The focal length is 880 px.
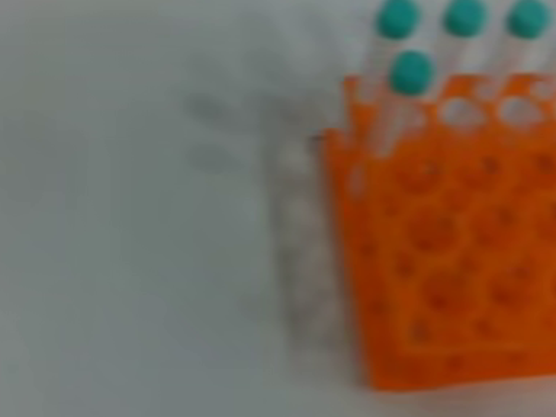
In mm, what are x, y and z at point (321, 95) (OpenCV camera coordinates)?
(28, -72, 568)

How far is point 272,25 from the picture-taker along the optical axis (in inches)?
23.41

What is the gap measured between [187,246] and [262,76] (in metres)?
0.140

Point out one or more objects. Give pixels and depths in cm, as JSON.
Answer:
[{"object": "white table", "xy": [47, 257], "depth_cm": 46.0}, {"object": "rack", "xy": [513, 257], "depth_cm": 47.0}]

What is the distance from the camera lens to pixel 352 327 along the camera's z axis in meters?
0.477

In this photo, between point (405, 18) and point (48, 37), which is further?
point (48, 37)

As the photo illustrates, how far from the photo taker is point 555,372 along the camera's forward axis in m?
0.476

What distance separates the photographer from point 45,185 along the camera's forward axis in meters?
0.486

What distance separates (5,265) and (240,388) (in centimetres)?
13.7

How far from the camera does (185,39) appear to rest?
22.42 inches

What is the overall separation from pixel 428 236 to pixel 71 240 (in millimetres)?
190

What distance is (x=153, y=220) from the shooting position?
1.600 feet

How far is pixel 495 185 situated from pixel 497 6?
0.694 ft

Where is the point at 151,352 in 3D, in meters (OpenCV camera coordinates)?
(-0.064, 0.073, 0.443)

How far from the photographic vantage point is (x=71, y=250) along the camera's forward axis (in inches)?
18.34

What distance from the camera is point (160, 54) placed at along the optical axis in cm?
55.9
